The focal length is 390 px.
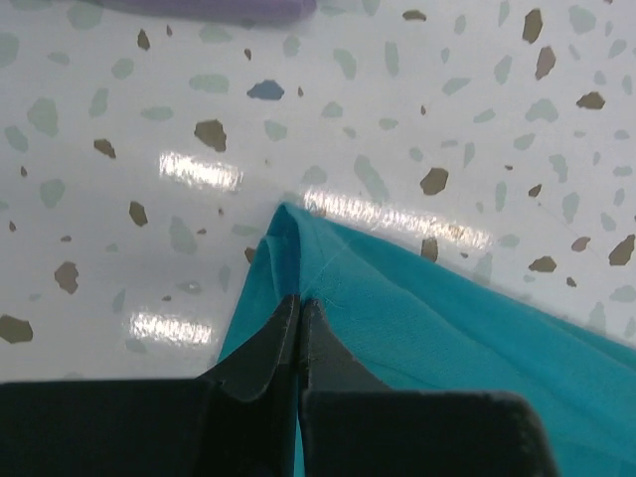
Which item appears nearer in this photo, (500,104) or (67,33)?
(67,33)

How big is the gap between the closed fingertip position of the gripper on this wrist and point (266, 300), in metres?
0.07

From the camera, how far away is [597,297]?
25.3 cm

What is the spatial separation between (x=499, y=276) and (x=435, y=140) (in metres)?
0.09

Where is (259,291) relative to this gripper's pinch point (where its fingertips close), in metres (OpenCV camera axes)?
(-0.027, 0.003, 0.066)

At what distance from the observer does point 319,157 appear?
220mm

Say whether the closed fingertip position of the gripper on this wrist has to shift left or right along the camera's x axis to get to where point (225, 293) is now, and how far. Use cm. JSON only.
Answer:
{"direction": "left", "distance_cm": 4.8}

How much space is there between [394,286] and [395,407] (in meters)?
0.19

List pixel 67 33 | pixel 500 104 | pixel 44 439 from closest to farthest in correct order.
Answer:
1. pixel 44 439
2. pixel 67 33
3. pixel 500 104

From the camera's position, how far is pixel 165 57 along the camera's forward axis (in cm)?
20.4

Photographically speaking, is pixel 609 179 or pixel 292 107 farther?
pixel 609 179

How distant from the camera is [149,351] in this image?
0.21 m

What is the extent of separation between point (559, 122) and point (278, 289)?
201 millimetres

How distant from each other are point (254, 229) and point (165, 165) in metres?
0.06

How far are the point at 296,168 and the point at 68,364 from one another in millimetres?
165

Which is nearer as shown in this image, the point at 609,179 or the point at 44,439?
the point at 44,439

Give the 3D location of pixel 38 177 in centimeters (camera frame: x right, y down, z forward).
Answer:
(-14.9, -3.4, 19.9)

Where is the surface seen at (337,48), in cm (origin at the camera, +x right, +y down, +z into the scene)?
(0.7, -10.9, 21.6)

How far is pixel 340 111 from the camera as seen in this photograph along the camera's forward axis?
0.719 ft

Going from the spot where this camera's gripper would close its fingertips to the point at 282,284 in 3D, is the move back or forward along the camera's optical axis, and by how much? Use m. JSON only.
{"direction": "forward", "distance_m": 0.052}

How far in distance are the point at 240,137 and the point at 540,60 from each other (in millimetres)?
187

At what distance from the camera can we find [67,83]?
198 mm

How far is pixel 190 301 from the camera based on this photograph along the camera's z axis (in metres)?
0.21

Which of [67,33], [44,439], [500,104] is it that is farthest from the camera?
[500,104]

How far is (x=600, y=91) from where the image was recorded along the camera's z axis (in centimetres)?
24.2

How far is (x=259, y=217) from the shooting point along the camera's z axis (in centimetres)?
21.7

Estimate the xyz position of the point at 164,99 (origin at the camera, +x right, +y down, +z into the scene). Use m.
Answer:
(-0.085, -0.076, 0.205)
